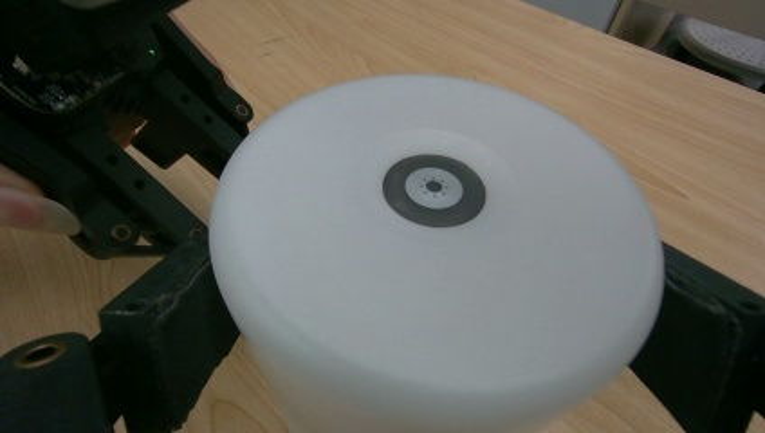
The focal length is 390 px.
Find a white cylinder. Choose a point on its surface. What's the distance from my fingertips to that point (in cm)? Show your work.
Where the fingertips would meet: pixel (412, 239), depth: about 11.2 cm
White cylinder: pixel (433, 262), depth: about 6.0 cm
Ahead = object depth - fingertip depth = 6.0 - 11.2 = -5.2 cm
Right of the fingertips: about -0.1 cm
Down from the fingertips: about 0.0 cm
Distance = sqrt(ahead^2 + right^2 + down^2) = sqrt((-5.2)^2 + (-0.1)^2 + 0.0^2) = 5.2 cm
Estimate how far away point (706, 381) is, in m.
0.063
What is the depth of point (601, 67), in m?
0.356
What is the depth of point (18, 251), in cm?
20.2
